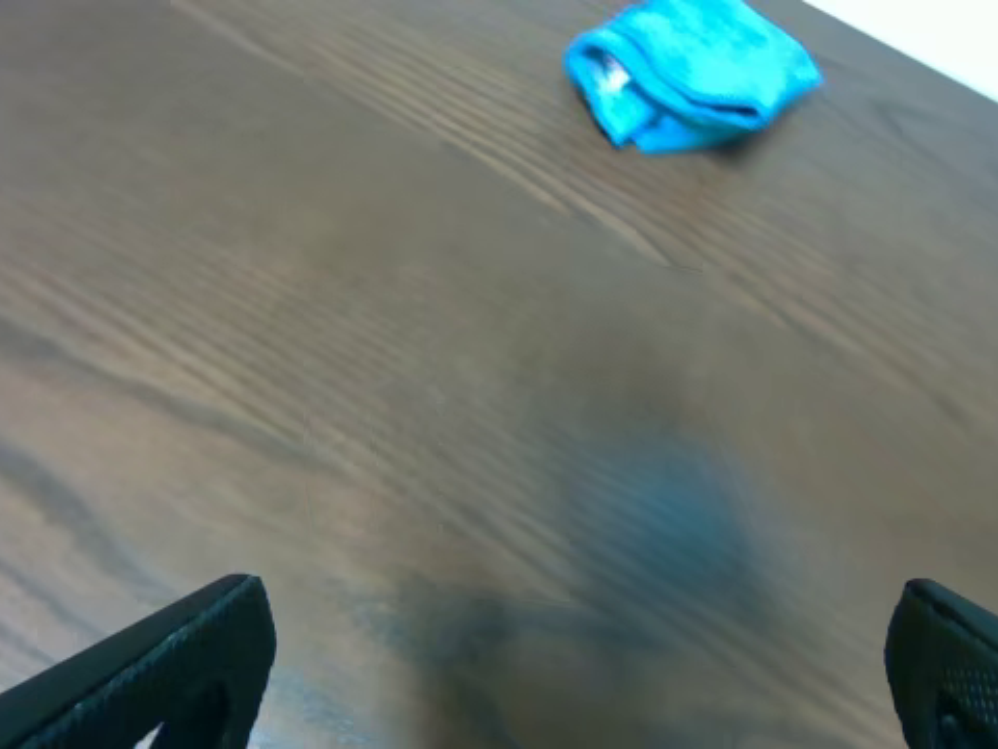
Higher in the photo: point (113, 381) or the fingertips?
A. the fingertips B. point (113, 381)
B
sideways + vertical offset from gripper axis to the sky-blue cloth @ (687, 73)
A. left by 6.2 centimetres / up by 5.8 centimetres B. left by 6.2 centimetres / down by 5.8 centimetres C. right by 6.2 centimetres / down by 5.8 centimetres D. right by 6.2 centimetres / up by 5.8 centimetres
D
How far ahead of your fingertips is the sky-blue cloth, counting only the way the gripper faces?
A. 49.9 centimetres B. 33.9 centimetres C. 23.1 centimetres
B
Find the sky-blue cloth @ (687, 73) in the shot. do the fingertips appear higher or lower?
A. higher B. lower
B
